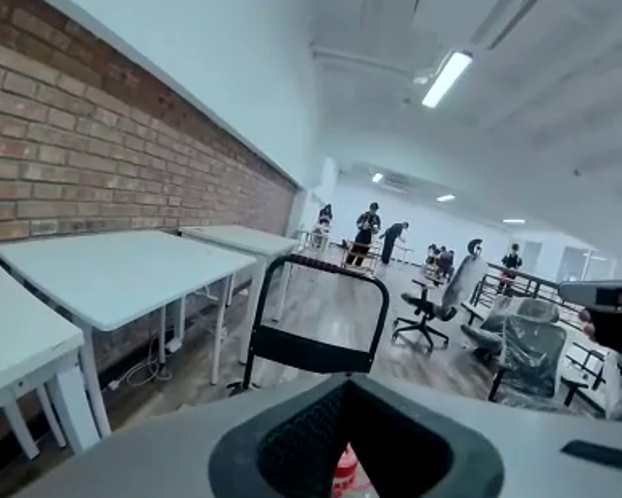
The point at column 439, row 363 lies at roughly 187 centimetres from the camera.
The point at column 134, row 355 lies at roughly 115 centimetres from the camera.
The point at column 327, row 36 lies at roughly 232 centimetres from the camera.
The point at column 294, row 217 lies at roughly 416 centimetres from the camera.
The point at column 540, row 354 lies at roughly 120 centimetres from the camera.
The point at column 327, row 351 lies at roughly 91 centimetres from the camera.
